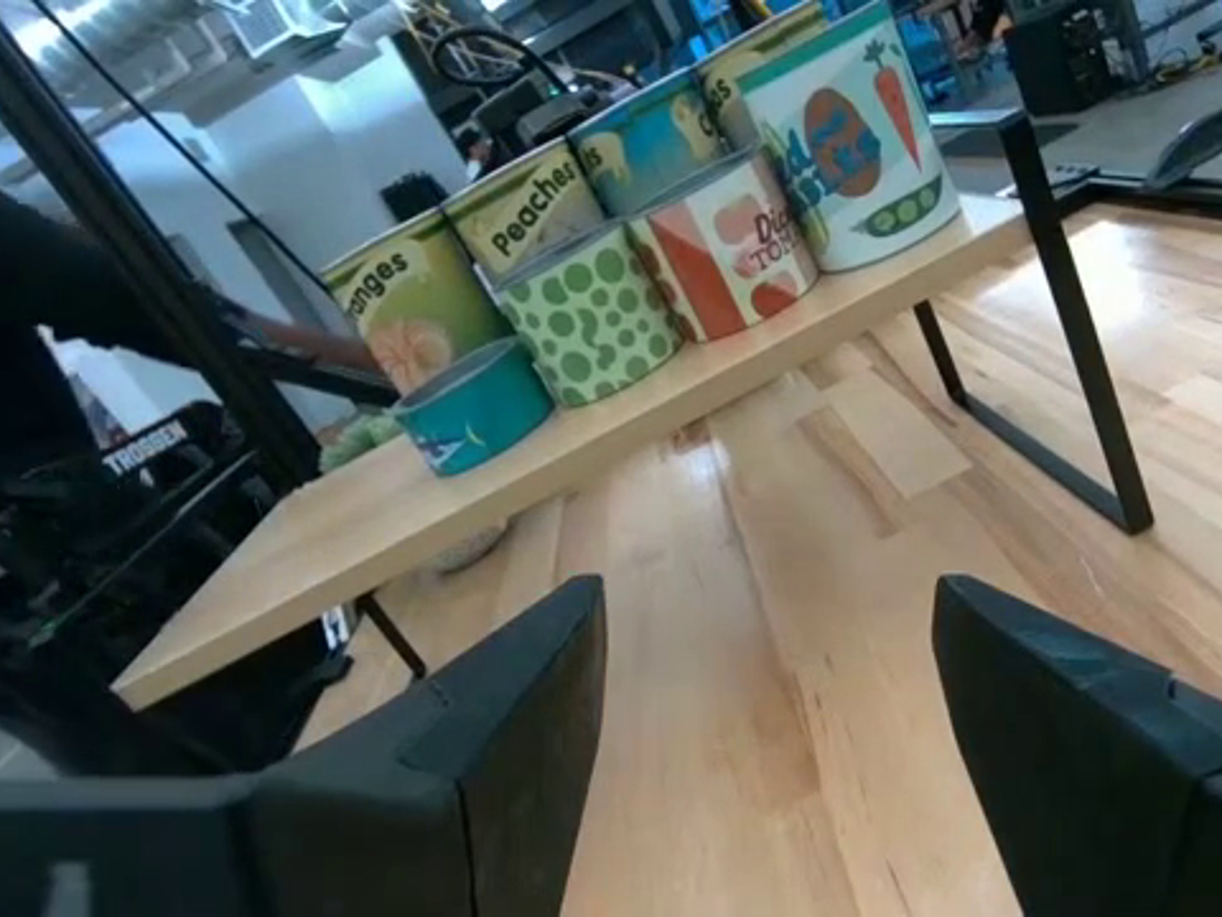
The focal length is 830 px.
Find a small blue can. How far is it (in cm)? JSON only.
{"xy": [650, 138], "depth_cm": 37.9}
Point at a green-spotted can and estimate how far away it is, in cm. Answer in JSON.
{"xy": [584, 304], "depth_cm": 32.7}
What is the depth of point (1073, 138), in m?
4.603
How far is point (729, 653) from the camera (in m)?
0.407
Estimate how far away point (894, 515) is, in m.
0.442
